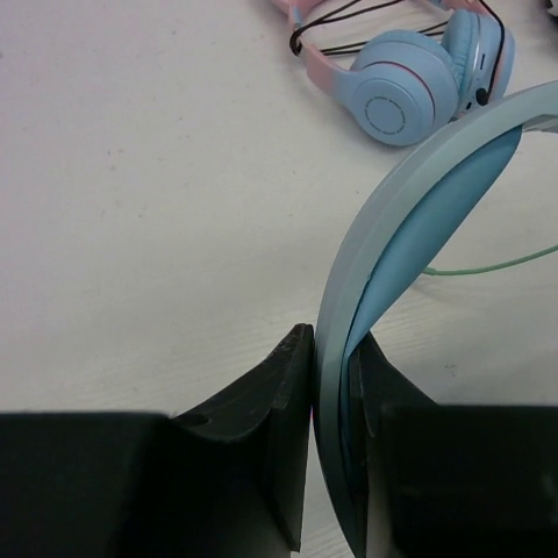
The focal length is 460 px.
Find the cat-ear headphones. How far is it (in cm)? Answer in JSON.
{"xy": [408, 81], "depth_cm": 31.5}
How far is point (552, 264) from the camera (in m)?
0.37
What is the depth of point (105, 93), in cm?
35.1
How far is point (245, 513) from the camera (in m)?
0.06
